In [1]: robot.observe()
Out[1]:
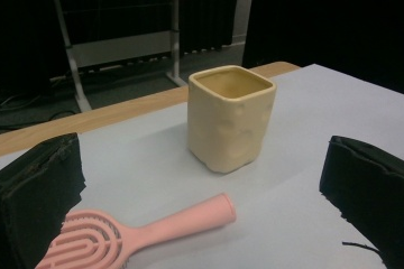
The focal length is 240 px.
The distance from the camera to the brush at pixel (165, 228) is 22.5 centimeters.
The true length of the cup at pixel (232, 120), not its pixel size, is 13.8 centimeters.
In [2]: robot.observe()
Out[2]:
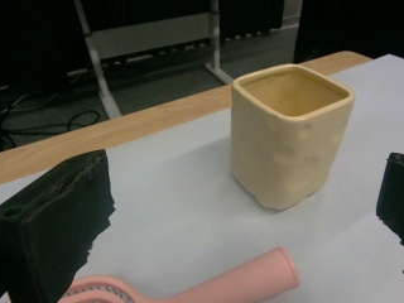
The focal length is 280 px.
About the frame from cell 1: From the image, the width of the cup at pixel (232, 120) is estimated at 9.8 centimeters.
